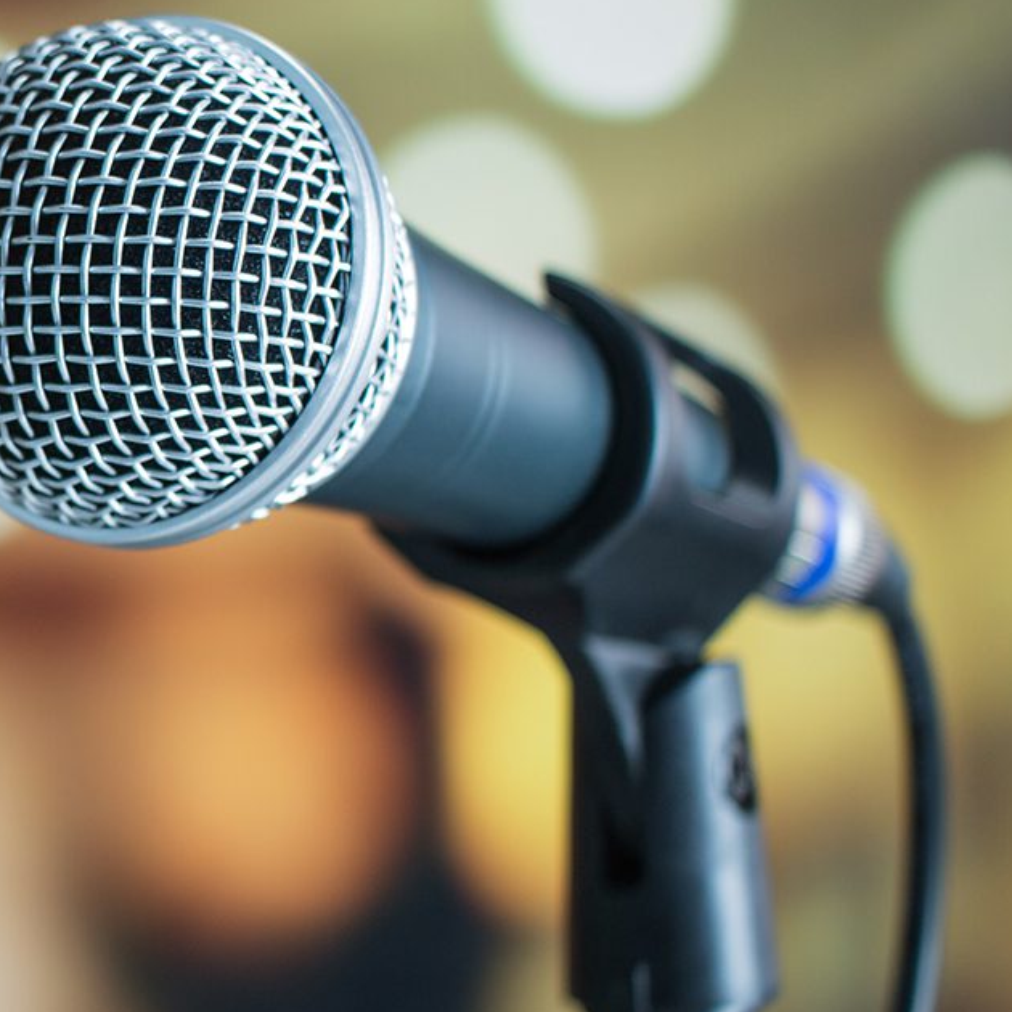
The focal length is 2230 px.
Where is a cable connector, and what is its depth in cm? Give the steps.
Position in the image: (831, 545)
Endpoints: (816, 606), (845, 477)
Span in pixels = sqrt((845 - 816)^2 + (606 - 477)^2) = 132 px
Actual span: about 1.9 cm
Distance = focal length * actual span / span in pixels = 2230 * 1.9 / 132 = 32.1 cm
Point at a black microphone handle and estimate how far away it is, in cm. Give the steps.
Position in the image: (490, 416)
Endpoints: (307, 497), (709, 413)
Span in pixels = sqrt((709 - 307)^2 + (497 - 413)^2) = 411 px
Actual span: about 5.0 cm
Distance = focal length * actual span / span in pixels = 2230 * 5.0 / 411 = 27.1 cm
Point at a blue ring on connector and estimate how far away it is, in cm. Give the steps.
Position in the image: (824, 540)
Endpoints: (807, 599), (829, 476)
Span in pixels = sqrt((829 - 807)^2 + (599 - 476)^2) = 125 px
Actual span: about 1.8 cm
Distance = focal length * actual span / span in pixels = 2230 * 1.8 / 125 = 32.1 cm
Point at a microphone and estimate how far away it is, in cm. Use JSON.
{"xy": [244, 323], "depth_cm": 23.3}
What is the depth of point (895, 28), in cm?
42.4
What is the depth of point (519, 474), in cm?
27.4
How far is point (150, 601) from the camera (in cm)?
42.3
